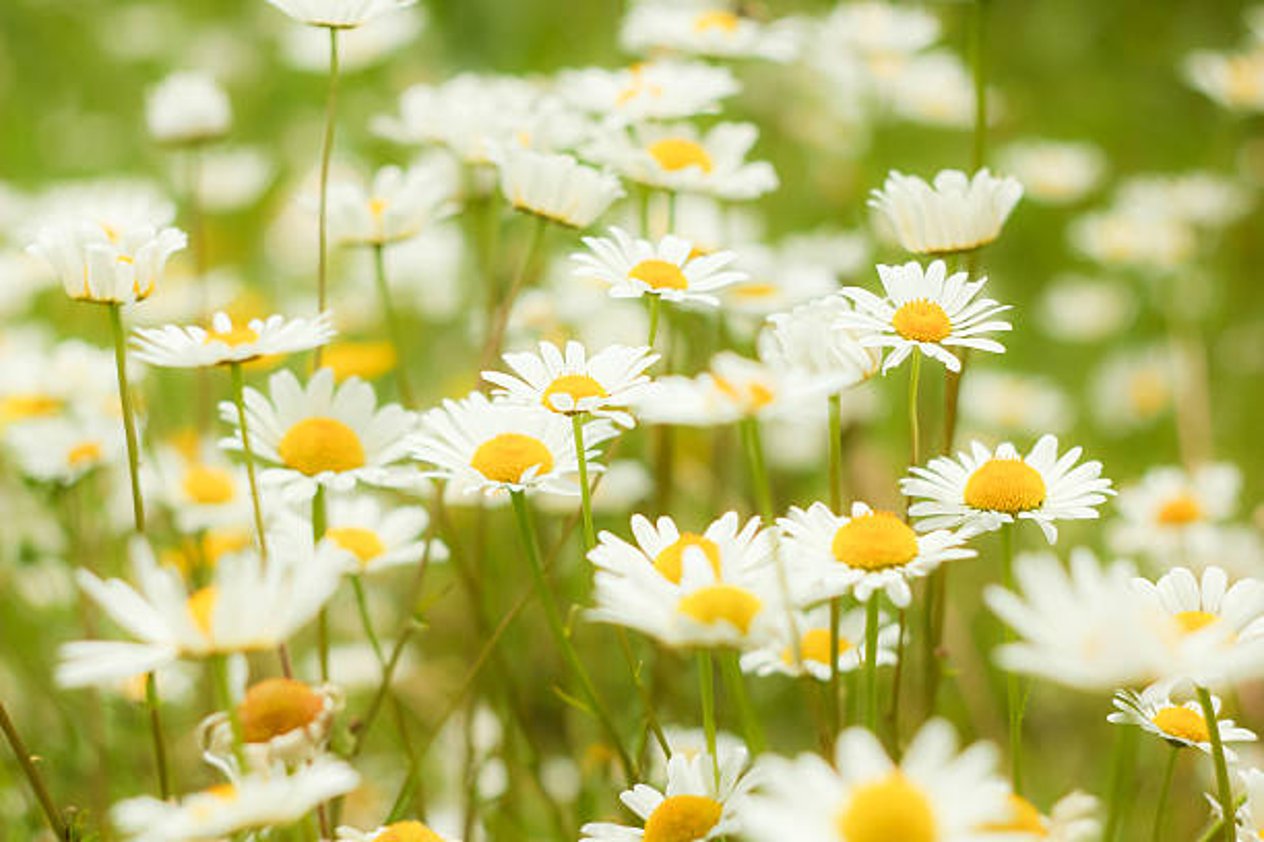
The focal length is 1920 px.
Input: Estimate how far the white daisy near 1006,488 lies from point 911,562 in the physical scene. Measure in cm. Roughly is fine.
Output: 3 centimeters
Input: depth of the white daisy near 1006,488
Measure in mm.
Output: 392 millimeters
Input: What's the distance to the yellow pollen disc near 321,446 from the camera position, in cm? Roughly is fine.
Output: 42 centimeters
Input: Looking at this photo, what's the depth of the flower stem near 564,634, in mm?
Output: 396 millimeters
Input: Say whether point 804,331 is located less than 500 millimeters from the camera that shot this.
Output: yes
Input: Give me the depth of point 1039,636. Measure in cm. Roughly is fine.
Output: 30 centimeters
